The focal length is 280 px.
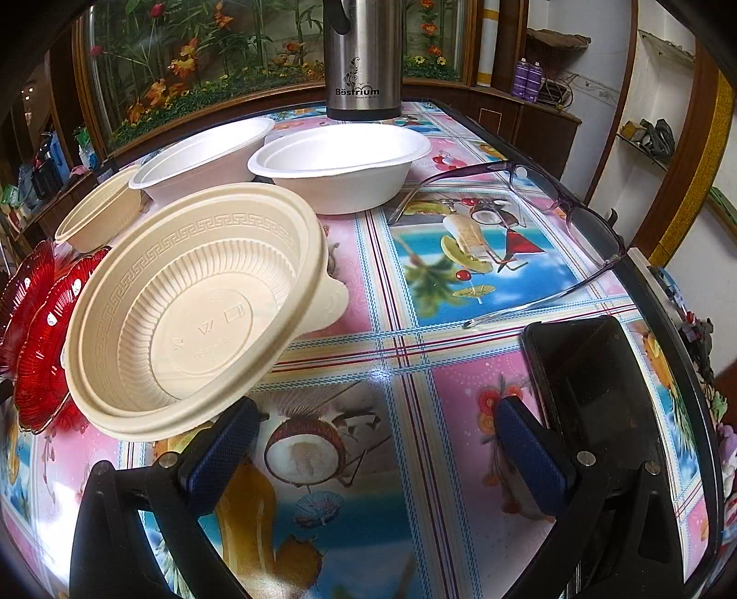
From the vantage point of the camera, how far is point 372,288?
15.5cm

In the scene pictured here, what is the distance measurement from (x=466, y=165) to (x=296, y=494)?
0.314 m

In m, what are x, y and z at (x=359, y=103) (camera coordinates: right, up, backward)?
(-0.025, 0.326, -0.343)

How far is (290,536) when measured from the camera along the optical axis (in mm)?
82

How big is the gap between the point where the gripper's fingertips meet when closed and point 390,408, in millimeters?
15

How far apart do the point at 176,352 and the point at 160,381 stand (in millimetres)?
18

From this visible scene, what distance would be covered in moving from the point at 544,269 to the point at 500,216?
0.062m

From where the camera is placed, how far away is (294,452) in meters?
0.103

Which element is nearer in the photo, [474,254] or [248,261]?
[248,261]

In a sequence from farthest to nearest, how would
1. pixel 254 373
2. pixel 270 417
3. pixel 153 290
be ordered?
pixel 153 290 > pixel 270 417 > pixel 254 373

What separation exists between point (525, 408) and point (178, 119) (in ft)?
4.824

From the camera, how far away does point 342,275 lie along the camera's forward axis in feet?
0.526

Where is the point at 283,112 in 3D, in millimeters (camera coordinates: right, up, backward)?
(-185, 408, -433)

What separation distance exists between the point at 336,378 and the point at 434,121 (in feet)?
1.438

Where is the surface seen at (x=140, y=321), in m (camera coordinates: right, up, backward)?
(-0.139, -0.002, -0.124)

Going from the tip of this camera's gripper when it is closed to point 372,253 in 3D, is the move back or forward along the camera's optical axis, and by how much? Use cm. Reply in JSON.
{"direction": "forward", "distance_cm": 4.3}

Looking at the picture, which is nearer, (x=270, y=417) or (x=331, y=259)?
(x=270, y=417)

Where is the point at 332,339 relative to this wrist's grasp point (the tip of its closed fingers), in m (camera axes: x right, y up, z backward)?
(-0.022, 0.026, -0.006)

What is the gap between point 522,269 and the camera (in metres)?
0.166

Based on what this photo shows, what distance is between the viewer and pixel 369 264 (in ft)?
0.545

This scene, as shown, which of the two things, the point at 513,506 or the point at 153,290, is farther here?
the point at 153,290

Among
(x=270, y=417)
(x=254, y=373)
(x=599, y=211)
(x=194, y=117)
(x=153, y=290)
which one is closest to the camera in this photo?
(x=254, y=373)

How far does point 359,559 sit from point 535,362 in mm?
117

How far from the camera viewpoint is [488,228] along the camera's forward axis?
0.625 feet

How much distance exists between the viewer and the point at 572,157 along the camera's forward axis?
106.0 cm

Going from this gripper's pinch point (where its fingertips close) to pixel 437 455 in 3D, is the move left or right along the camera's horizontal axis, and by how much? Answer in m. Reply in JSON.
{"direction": "right", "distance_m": 0.024}

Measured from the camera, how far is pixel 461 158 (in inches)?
10.71
